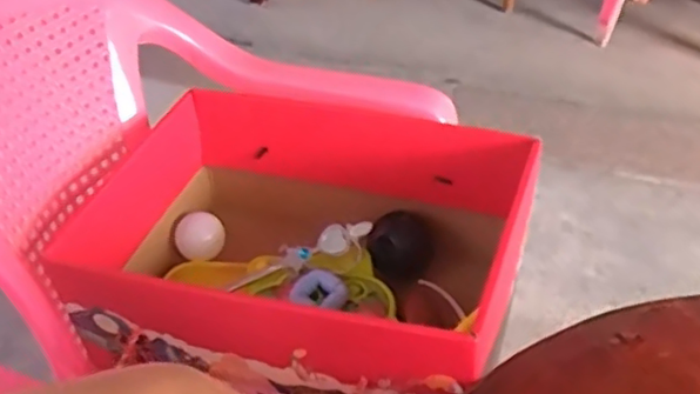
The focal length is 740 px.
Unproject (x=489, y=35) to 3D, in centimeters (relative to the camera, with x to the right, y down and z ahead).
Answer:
(37.4, -43.3, 199.9)

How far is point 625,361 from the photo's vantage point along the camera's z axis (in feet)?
1.961

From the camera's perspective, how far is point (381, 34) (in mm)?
1988

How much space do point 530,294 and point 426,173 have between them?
0.687 metres

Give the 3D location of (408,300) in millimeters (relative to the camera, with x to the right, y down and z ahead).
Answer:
(59, 105, 756)

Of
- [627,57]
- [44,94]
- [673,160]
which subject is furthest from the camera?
[627,57]

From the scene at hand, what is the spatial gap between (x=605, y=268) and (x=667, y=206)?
22.1cm

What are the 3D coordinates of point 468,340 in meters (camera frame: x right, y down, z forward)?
(0.086, 0.105, 0.543)

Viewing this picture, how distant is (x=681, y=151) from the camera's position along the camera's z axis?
1.648 m

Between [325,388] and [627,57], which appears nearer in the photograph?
[325,388]

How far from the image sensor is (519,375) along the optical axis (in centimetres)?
58.4

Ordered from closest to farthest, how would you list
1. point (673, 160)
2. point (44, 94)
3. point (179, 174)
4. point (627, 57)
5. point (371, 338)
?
point (371, 338)
point (44, 94)
point (179, 174)
point (673, 160)
point (627, 57)

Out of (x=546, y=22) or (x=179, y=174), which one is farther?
(x=546, y=22)

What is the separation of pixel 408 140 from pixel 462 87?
1085mm

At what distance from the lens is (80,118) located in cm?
74.8

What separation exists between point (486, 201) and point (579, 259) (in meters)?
0.734

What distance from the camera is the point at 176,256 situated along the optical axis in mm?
850

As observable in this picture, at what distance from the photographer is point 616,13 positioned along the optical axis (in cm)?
187.9

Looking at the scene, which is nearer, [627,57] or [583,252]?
[583,252]

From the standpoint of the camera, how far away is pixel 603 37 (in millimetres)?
1950

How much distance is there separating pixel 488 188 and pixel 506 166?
0.106 ft

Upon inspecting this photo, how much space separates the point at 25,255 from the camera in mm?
665

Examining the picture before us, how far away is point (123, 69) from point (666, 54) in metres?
1.597
